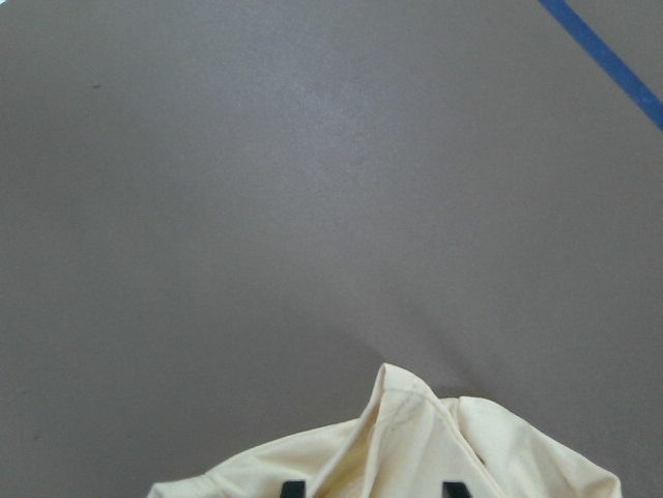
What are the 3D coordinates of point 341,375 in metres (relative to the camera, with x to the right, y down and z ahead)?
(0.004, 0.057, 0.215)

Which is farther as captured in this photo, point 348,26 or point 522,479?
point 348,26

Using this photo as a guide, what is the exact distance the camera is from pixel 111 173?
0.24 m

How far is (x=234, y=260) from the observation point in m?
0.23

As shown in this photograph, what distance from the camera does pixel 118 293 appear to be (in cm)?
23.2

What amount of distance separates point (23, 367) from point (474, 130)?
0.24m

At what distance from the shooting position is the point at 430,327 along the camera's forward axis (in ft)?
0.71

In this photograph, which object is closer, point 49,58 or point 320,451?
point 320,451

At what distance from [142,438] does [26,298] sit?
91 millimetres

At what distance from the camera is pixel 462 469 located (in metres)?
0.19

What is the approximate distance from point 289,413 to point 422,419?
0.06 metres

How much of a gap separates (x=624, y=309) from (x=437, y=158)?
0.353ft

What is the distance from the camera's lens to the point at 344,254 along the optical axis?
0.23 m

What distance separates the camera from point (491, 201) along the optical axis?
22.7 centimetres

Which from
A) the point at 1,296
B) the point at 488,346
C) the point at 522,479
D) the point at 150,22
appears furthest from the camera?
the point at 150,22

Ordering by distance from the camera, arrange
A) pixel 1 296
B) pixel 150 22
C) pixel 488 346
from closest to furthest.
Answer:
pixel 488 346, pixel 1 296, pixel 150 22

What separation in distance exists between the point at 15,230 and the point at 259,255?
127 millimetres

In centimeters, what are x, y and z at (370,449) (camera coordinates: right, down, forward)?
(1.5, 8.3, 19.6)

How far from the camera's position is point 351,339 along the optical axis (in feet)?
0.72

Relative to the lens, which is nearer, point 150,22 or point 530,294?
point 530,294

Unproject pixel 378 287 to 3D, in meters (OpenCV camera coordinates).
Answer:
(0.021, 0.019, 0.222)

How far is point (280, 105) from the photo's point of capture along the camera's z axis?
24.5 cm

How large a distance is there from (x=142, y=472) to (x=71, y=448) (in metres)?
0.04
